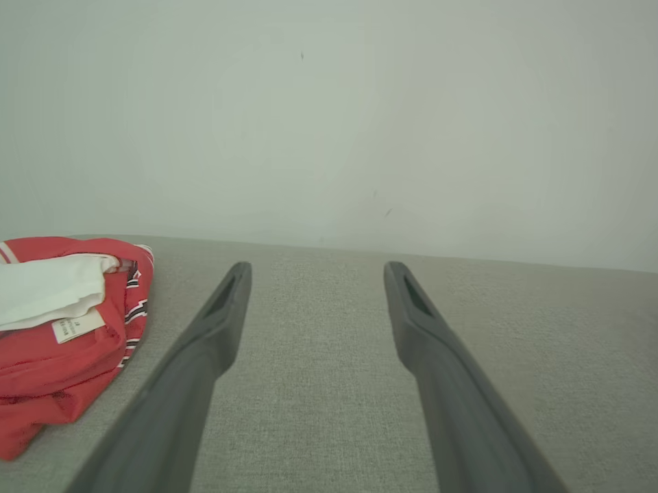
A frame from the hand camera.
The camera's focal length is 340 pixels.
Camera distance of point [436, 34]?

49.8 cm

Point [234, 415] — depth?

22.2 cm

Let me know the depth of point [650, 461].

23.5 cm

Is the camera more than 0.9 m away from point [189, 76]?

Nope

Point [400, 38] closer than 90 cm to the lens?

Yep

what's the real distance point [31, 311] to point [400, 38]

55.0 cm

